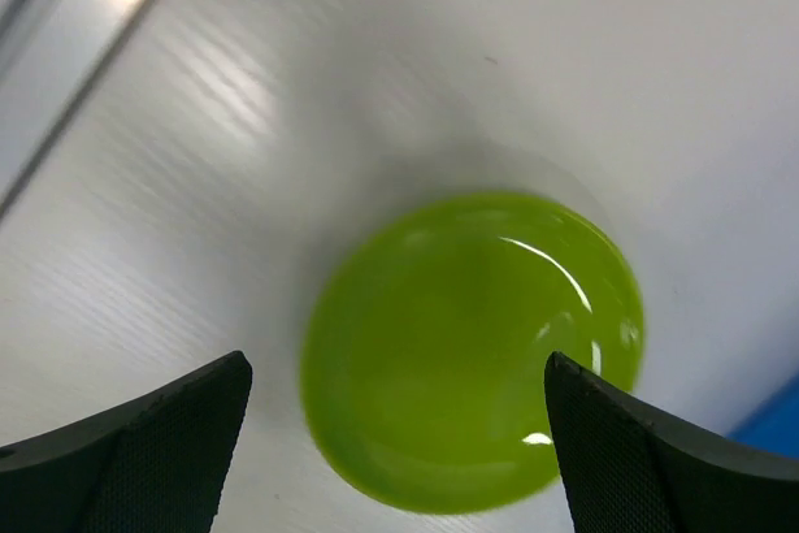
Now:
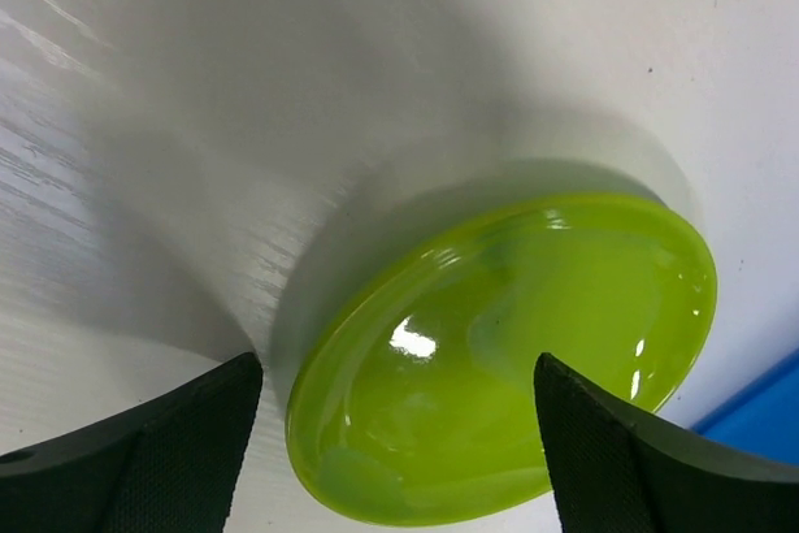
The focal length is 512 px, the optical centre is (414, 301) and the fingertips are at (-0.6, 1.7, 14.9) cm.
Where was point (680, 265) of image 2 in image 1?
[606, 274]
